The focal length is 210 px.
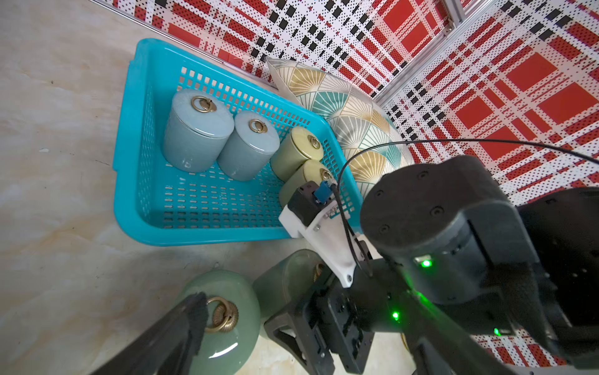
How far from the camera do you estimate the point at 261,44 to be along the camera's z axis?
58.7 cm

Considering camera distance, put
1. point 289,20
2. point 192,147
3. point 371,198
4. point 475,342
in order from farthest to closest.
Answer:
point 289,20 → point 192,147 → point 371,198 → point 475,342

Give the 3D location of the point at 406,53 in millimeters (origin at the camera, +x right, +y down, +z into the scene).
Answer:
(370, -437, 746)

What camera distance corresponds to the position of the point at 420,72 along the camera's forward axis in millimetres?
779

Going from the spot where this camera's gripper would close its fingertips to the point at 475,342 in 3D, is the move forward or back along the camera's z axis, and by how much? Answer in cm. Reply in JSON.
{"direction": "back", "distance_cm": 3.1}

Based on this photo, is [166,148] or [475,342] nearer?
[475,342]

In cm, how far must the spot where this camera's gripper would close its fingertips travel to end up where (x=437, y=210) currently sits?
8.1

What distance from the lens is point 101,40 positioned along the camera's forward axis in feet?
1.126

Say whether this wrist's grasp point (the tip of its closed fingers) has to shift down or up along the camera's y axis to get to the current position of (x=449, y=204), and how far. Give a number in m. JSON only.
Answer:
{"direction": "up", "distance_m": 0.041}

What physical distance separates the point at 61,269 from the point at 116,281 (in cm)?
4.3

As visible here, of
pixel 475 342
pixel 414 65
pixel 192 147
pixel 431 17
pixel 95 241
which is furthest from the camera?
pixel 414 65

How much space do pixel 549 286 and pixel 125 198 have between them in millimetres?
265

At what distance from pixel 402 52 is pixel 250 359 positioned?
2.949ft

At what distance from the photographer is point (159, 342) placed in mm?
70

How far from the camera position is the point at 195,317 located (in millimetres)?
90

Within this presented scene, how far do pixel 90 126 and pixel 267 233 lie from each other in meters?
0.267

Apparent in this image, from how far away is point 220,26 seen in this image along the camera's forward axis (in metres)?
0.522

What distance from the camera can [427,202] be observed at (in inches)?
4.57

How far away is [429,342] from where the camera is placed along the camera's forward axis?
0.076 metres

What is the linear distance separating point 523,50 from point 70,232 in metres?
1.008

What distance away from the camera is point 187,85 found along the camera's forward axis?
0.318 m

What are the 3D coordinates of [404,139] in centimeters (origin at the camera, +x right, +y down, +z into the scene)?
(39.3, -16.2, 80.7)

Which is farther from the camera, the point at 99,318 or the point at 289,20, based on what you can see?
the point at 289,20

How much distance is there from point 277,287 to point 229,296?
5.7 cm

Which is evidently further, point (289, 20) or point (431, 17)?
point (431, 17)

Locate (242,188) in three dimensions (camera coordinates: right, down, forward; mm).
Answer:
(-105, 6, 371)

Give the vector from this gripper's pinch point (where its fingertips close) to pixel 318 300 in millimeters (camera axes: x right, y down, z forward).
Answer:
(14, 41, 84)
